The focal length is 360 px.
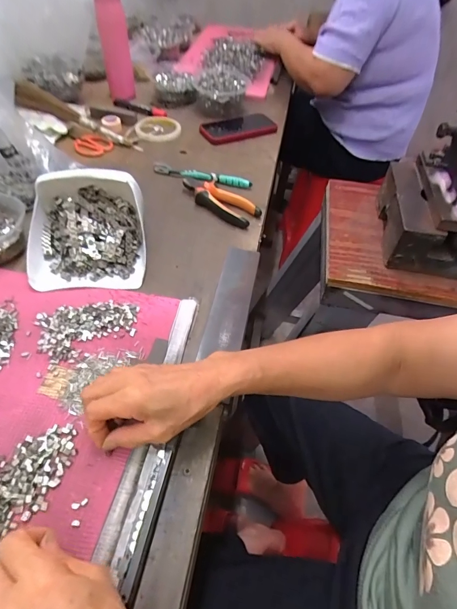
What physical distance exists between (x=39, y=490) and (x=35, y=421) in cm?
6.8

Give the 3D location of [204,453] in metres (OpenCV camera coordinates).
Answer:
(-0.024, 0.151, 0.365)

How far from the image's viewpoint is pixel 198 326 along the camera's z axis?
0.461m

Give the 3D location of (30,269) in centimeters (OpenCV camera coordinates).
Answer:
(-25.7, -4.6, 47.0)

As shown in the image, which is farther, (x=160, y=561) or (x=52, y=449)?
(x=52, y=449)

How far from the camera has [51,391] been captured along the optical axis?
15.18 inches

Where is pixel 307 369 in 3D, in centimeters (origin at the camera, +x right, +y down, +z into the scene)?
(7.8, 6.4, 35.5)

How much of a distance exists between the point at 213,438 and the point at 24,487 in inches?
6.92

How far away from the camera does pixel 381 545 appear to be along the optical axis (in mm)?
380

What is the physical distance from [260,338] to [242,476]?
1.512 feet

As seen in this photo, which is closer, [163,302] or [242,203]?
[163,302]

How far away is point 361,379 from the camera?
0.368 m

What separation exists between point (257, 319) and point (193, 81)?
68.0cm

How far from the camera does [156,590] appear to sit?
0.967ft

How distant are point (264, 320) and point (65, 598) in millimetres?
993

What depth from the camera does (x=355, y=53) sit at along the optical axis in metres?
0.936

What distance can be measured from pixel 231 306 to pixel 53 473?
0.268m

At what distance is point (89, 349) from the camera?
41.8cm

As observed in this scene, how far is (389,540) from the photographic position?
1.242 ft

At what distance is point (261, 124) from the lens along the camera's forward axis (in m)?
0.864

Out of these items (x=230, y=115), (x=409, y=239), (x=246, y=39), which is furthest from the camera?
(x=246, y=39)

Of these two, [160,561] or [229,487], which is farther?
[229,487]

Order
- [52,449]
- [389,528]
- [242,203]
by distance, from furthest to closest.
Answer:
[242,203], [389,528], [52,449]
